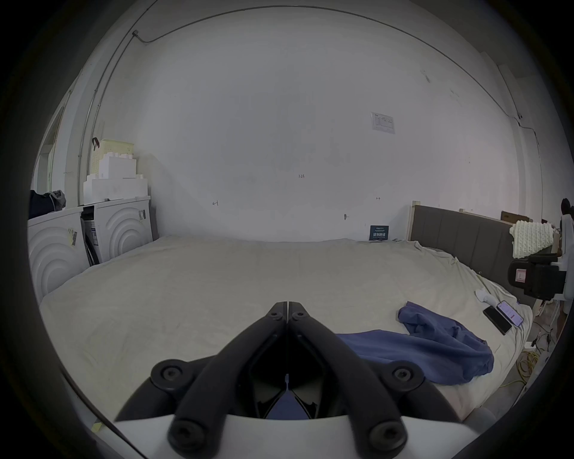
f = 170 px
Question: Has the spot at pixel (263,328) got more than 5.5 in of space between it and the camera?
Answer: No.

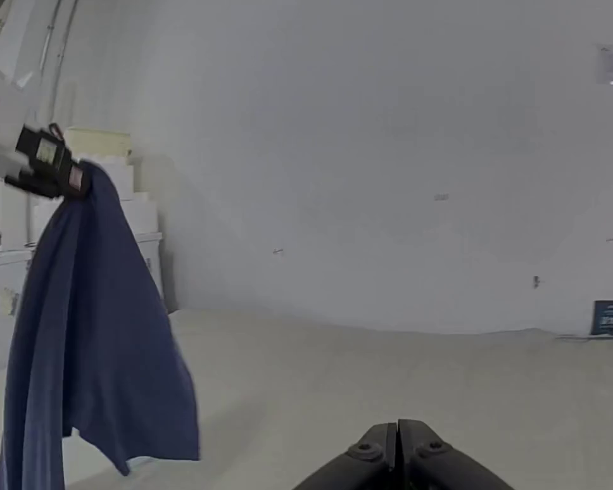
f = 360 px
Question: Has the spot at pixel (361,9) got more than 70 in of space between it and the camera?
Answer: No.

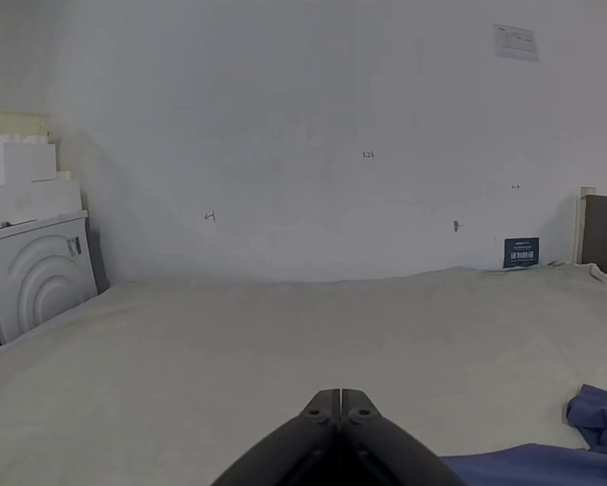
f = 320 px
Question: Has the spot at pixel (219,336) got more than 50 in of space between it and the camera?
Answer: No.

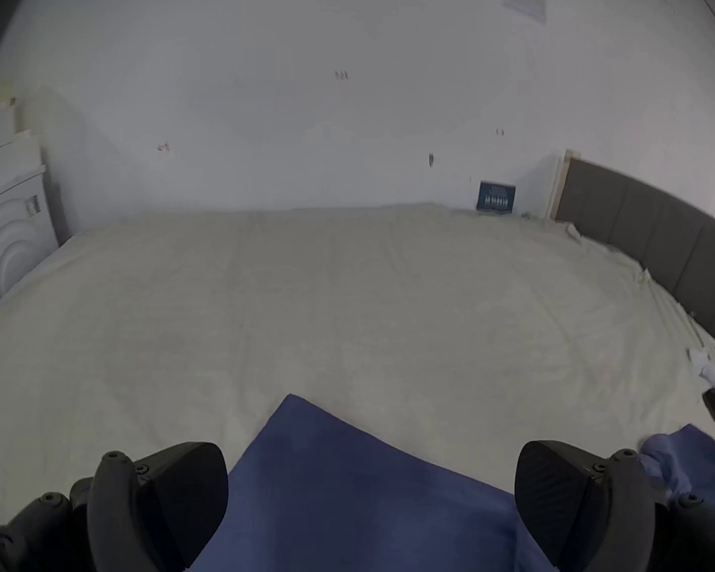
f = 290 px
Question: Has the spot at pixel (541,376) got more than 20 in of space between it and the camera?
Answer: No.

